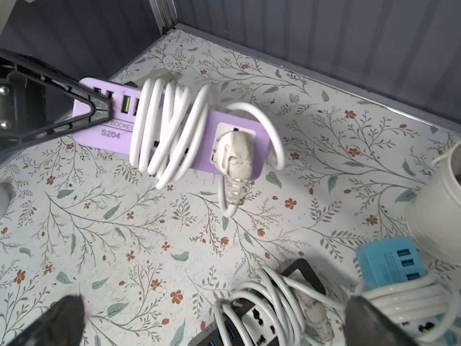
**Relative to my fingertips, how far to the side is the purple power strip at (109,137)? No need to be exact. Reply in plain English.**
Around 8 cm to the left.

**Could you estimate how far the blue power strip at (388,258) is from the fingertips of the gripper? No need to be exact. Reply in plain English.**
26 cm away.

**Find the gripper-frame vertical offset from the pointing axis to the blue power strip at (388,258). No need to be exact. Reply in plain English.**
Move 12 cm down.

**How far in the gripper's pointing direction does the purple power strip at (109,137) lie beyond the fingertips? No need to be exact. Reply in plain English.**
That'd be 13 cm.

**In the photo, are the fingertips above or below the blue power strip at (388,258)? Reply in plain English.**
The fingertips appear below the blue power strip at (388,258) in the photo.

